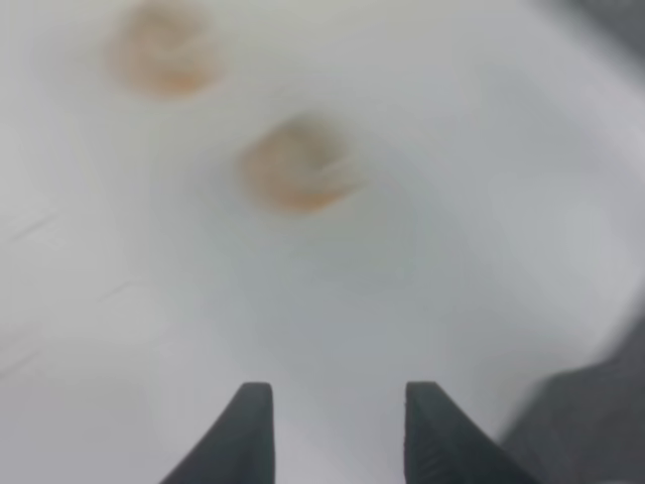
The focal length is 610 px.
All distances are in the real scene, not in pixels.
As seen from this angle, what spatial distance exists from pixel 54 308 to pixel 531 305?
0.31m

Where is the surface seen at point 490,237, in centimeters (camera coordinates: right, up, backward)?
(12.5, 0.1, -45.5)

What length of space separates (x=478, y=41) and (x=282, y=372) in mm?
340

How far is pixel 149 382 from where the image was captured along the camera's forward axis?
1.165ft

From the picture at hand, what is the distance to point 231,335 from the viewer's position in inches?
14.83

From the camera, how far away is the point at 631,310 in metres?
0.46

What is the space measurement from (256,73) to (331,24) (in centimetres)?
8.5

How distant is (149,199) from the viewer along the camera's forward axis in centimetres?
40.2

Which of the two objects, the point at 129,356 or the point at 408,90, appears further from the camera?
the point at 408,90

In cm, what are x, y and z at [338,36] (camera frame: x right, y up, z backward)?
(1.4, 16.3, -49.9)

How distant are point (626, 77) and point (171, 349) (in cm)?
46.5

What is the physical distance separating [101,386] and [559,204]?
357 mm

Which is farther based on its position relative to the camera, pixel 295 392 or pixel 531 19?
pixel 531 19

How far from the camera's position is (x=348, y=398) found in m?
0.37

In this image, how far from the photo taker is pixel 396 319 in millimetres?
404

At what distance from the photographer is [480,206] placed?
0.47 meters

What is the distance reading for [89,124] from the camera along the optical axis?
41.7cm

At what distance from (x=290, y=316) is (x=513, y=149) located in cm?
23.8

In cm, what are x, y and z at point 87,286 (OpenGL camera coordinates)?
(-14.0, -2.9, -37.0)

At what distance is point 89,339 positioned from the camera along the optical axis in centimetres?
35.8
